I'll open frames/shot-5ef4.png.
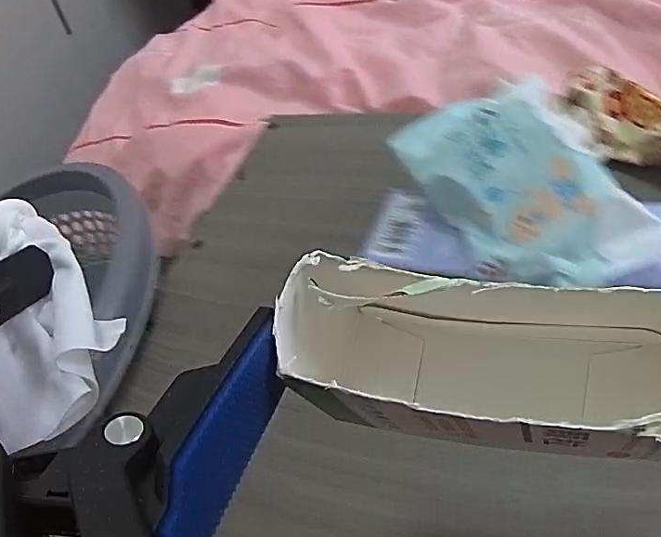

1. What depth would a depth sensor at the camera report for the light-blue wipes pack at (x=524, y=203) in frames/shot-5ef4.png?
about 7.6 in
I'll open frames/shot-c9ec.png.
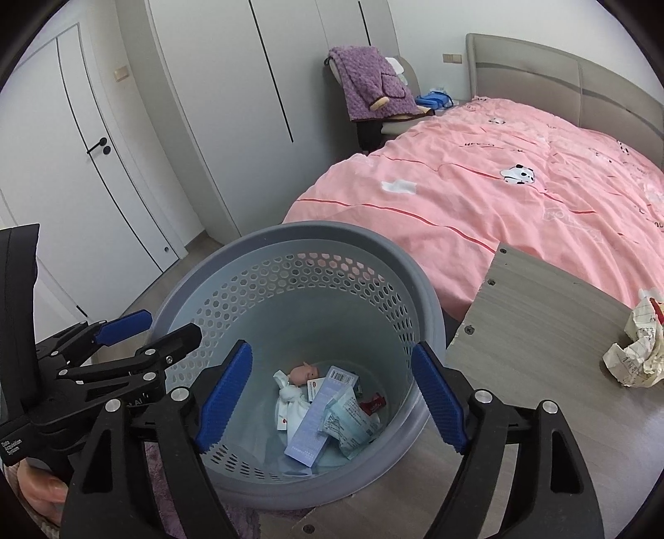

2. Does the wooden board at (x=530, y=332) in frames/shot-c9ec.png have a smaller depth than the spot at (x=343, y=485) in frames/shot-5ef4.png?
yes
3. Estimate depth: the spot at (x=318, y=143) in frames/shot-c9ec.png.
about 54.3 in
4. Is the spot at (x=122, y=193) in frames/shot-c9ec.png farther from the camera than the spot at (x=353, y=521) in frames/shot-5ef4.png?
yes
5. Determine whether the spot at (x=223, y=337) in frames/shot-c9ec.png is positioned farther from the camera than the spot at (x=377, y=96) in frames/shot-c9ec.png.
no
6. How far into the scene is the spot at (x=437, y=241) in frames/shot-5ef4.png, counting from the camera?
about 8.9 in
